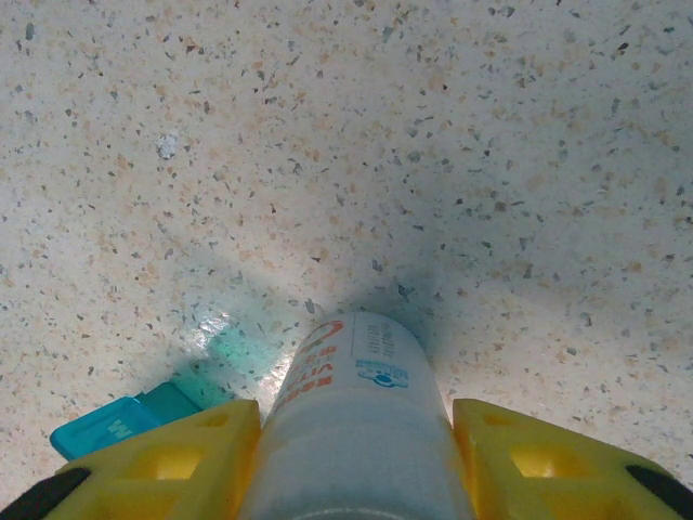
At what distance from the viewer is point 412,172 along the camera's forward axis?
0.127m

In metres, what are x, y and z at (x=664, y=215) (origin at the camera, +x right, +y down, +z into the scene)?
(0.087, -0.013, 0.115)

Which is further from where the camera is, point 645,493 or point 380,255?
point 380,255

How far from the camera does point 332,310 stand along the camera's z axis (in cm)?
14.0

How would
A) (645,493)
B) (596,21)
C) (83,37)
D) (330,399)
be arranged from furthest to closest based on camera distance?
1. (83,37)
2. (596,21)
3. (330,399)
4. (645,493)

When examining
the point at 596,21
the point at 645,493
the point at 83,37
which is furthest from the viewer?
the point at 83,37

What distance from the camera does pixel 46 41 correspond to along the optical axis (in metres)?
0.146

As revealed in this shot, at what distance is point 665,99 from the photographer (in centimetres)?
11.0

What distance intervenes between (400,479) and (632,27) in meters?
0.123

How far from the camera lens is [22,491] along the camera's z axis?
7.34 inches

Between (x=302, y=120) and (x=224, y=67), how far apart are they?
3.1 centimetres

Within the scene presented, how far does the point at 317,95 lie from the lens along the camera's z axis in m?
0.129

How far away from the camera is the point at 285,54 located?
0.424 feet

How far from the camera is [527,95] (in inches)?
4.60

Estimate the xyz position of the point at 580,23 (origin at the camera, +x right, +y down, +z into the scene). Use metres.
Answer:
(0.062, -0.064, 0.111)

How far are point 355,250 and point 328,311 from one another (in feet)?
0.074

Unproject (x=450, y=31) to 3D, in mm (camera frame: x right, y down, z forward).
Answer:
(29, -65, 118)

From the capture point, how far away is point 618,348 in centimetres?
12.3

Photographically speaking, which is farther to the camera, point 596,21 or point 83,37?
point 83,37

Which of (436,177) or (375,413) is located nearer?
(375,413)

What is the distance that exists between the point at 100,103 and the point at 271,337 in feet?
0.329

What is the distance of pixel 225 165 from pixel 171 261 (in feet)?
0.132

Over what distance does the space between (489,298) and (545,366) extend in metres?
0.027
